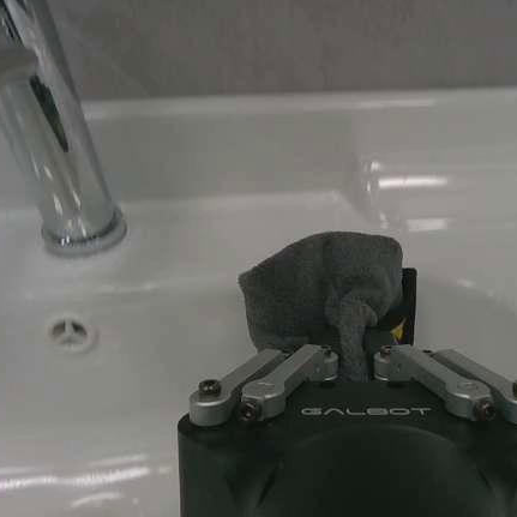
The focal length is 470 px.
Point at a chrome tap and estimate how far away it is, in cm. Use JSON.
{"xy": [11, 66], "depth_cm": 21.2}
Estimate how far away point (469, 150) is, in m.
0.34
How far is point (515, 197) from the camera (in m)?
0.33
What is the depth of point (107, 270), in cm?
28.2
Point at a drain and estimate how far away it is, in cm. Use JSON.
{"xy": [70, 334], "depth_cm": 26.6}
